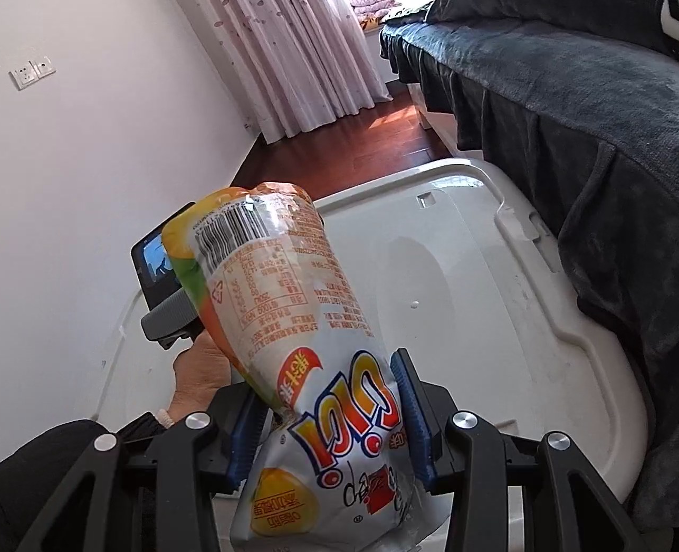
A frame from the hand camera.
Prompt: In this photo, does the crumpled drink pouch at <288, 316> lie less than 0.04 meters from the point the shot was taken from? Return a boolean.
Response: false

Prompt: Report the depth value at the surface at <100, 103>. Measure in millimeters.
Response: 733 millimeters

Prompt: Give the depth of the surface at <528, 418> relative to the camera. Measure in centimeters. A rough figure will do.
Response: 18 centimeters

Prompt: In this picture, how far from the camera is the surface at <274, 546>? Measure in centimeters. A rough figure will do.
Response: 7 centimeters

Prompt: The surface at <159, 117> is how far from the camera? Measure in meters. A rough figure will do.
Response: 1.03 meters

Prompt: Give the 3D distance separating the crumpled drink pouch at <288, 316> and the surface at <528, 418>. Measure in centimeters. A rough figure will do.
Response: 19 centimeters

